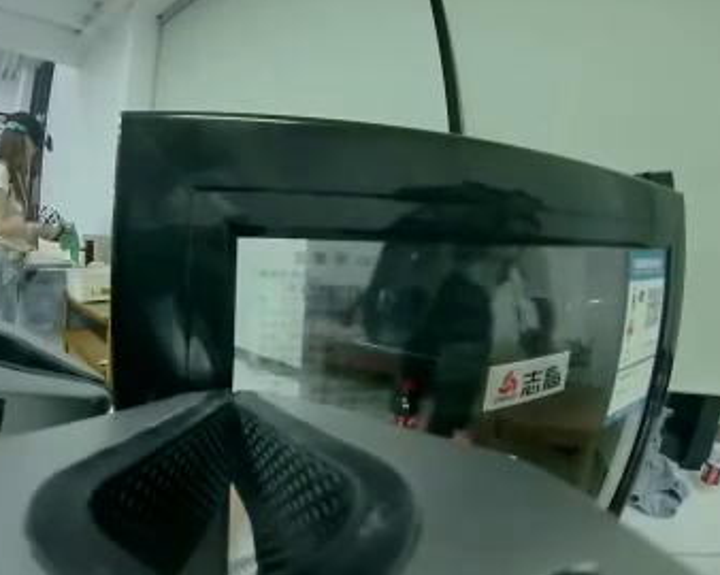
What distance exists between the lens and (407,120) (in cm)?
98.2

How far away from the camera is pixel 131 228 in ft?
0.304

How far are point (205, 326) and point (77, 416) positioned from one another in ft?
0.314

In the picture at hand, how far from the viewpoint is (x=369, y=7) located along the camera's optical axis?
0.939m

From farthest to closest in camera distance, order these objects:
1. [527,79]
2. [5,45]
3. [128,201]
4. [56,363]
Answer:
[5,45], [527,79], [56,363], [128,201]

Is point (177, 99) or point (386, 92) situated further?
point (177, 99)

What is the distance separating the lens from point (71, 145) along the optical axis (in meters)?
1.734

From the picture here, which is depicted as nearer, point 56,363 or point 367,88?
point 56,363

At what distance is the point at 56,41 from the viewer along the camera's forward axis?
128.7 centimetres

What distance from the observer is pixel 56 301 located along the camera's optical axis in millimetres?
1192

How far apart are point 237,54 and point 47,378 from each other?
161.4cm

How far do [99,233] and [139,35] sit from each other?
4.479 ft

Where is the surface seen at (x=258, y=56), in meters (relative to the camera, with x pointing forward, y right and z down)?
(1.142, -0.380, -1.013)

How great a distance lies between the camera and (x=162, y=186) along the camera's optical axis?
9.6 cm

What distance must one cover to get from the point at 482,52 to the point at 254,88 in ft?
2.999

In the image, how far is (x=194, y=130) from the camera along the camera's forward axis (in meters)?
0.097

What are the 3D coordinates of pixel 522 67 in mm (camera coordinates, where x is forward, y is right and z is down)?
(835, 524, -599)
